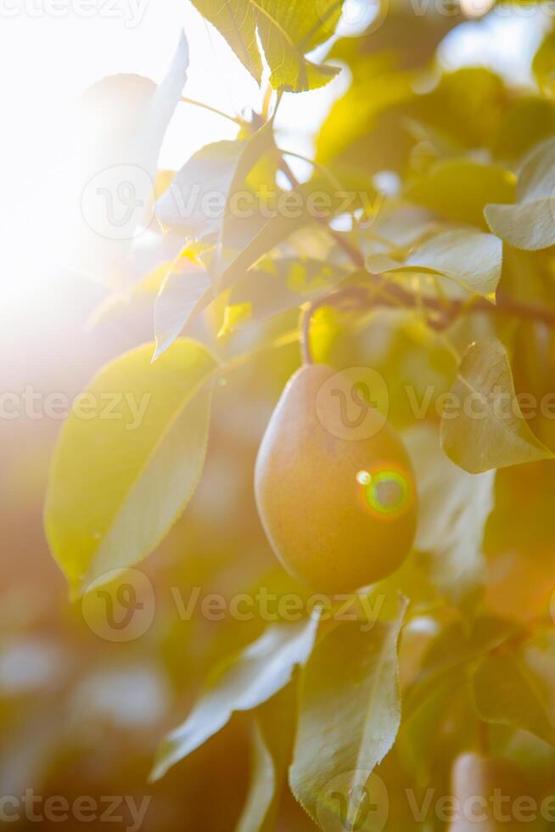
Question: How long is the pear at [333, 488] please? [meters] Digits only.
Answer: 0.077

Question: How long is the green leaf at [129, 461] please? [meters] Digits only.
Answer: 0.105

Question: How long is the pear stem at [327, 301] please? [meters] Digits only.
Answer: 0.033

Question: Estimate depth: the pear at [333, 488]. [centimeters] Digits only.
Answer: 42.0

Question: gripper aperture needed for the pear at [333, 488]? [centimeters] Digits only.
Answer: 5.4

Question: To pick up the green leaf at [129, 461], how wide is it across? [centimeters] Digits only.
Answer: 5.5

